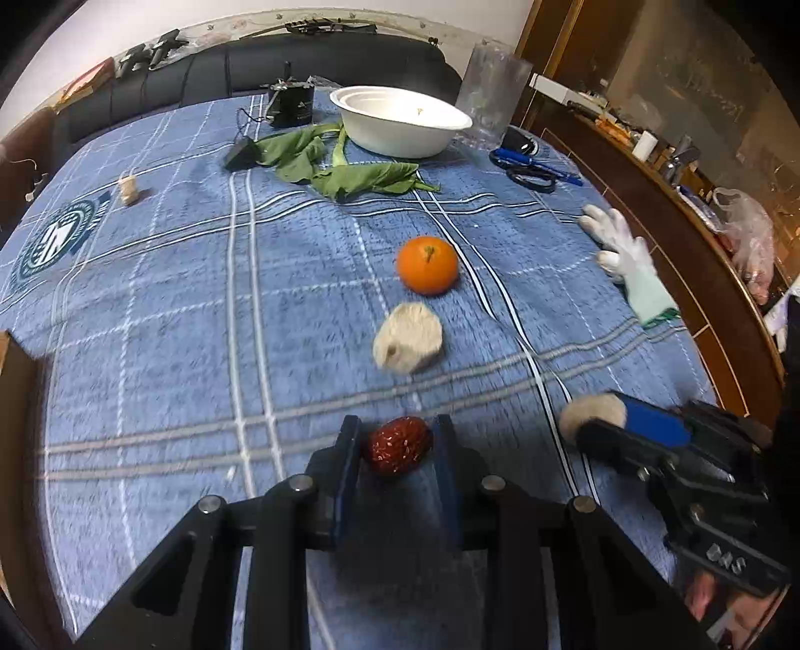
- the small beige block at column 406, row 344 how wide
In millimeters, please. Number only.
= 36
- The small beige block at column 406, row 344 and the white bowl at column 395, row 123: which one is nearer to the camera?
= small beige block
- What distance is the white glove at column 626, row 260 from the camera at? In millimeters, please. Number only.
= 218
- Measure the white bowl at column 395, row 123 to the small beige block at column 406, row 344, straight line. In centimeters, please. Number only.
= 20
